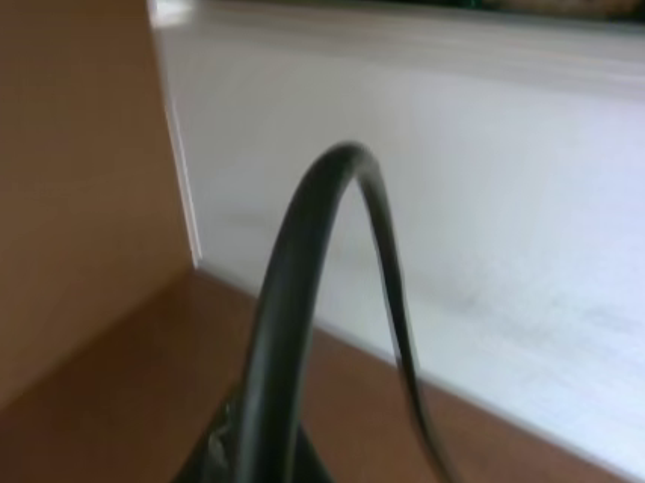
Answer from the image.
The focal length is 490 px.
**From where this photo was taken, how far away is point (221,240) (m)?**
0.697

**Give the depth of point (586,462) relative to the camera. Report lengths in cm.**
52.8

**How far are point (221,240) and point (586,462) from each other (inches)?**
19.6

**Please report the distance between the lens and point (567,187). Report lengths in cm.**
41.2

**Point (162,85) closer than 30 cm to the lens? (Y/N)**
N

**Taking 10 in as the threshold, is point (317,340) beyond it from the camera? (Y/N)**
Y

